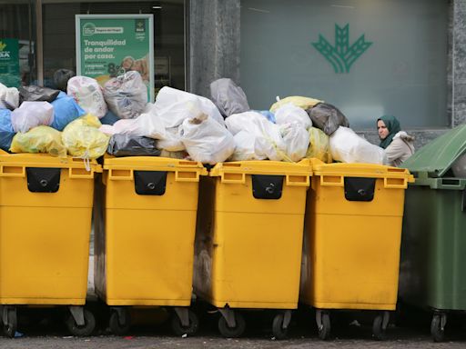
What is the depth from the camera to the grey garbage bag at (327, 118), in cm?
1285.9
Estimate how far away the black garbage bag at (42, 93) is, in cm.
1268.9
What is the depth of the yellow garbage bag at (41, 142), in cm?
1166.5
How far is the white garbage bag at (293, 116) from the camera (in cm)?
1283.5
